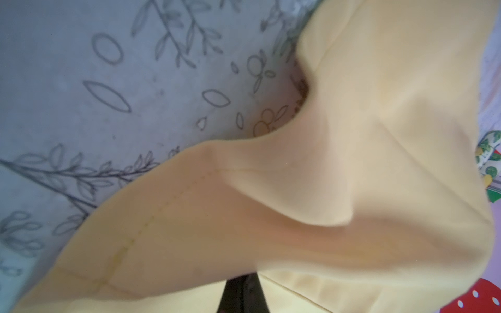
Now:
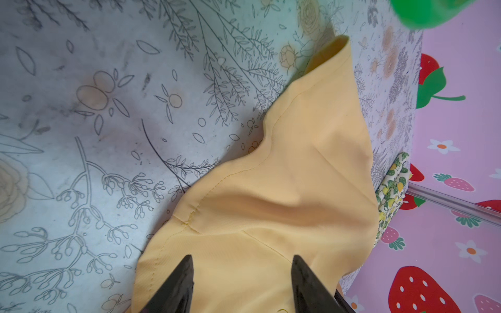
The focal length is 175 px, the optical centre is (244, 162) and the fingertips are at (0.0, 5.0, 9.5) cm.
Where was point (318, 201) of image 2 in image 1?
[384, 213]
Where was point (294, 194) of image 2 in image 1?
[342, 206]
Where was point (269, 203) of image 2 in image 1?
[294, 222]
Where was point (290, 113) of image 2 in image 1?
[346, 46]
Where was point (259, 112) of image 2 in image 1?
[277, 37]
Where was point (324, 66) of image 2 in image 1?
out of view
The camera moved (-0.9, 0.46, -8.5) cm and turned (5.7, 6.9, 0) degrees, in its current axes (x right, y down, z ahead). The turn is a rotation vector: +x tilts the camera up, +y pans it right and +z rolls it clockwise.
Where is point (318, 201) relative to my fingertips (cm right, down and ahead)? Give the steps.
In image 1: (384, 213)
Lens distortion: small
With the camera's turn undone = (384, 213) rotated by (-5.7, -6.9, 0) degrees = (356, 227)
Shift in x = 356 − 318 = 38 px
Pixels from centre = 356 − 244 = 112 px
Depth = (focal length × move right − pixels from centre × move ahead) ÷ shift = (175 × (-0.9) − 112 × (-8.5)) ÷ 38 = (-157.5 − (-952)) ÷ 38 = 794.5 ÷ 38 = 20.9 cm
Right of the camera ≈ 8.8 cm
Down from the camera ≈ 4.4 cm
From the fingertips = (right, down, depth) − fingertips = (8.8, 4.4, 20.9) − (0.0, 5.0, 9.5) = (8.8, -0.6, 11.4) cm
Is that point where the fingertips would close? no
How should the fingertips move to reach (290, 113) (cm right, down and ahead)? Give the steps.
In image 1: (346, 46)
Lens distortion: small
With the camera's turn undone = (346, 46) rotated by (-5.7, -6.9, 0) degrees = (315, 75)
Shift in y = 75 − 113 = -38 px
Pixels from centre = 75 − 162 = -87 px
Depth = (focal length × move down − pixels from centre × move ahead) ÷ shift = (175 × 0.46 − (-87) × (-8.5)) ÷ (-38) = (80.5 − 739.5) ÷ (-38) = -659 ÷ (-38) = 17.3 cm
Right of the camera ≈ 4.6 cm
Down from the camera ≈ -4.5 cm
From the fingertips = (right, down, depth) − fingertips = (4.6, -4.5, 17.3) − (0.0, 5.0, 9.5) = (4.6, -9.5, 7.8) cm
Is that point where the fingertips would close? no
